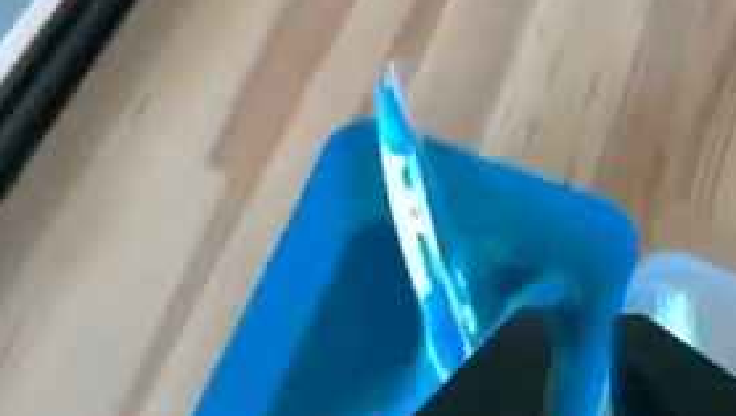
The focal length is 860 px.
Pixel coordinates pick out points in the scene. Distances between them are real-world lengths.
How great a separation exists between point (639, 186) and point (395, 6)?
0.16 m

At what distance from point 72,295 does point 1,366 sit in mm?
37

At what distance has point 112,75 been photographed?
0.43m

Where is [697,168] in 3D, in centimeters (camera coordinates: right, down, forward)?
(16.4, -2.0, 40.6)

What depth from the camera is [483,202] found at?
0.35m

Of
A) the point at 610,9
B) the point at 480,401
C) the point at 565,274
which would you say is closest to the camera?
the point at 480,401

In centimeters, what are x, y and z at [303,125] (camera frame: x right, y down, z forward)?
(-2.8, -3.9, 41.5)

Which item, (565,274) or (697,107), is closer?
(565,274)

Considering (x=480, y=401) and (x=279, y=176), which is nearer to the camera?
(x=480, y=401)

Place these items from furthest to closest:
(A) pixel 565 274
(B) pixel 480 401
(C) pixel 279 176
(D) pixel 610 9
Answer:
(D) pixel 610 9 → (C) pixel 279 176 → (A) pixel 565 274 → (B) pixel 480 401

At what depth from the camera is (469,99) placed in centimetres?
42.4

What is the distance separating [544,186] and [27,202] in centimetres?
22.3

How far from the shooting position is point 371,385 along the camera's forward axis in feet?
1.17

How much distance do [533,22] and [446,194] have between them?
0.14m

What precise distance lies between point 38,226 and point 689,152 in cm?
30.1

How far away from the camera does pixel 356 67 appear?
431mm

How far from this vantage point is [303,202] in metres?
0.32

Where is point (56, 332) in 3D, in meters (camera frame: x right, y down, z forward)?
(-0.123, 0.050, 0.369)

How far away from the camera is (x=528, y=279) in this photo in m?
0.36

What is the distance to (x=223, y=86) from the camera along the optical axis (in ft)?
1.39

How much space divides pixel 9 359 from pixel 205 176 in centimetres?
10.8

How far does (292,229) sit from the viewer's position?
0.32m
